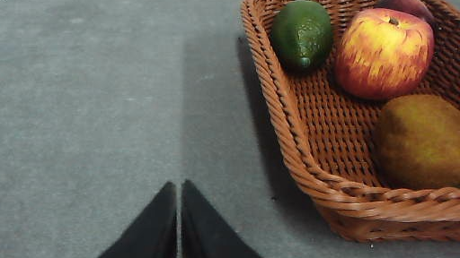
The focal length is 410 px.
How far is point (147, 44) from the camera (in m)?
0.470
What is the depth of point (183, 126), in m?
0.338
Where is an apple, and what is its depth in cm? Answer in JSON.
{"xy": [384, 52], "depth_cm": 30.5}
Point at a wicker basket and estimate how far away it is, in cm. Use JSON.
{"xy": [322, 126], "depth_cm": 31.9}
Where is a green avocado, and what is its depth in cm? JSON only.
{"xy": [301, 32], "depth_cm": 35.7}
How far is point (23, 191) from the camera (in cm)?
28.1
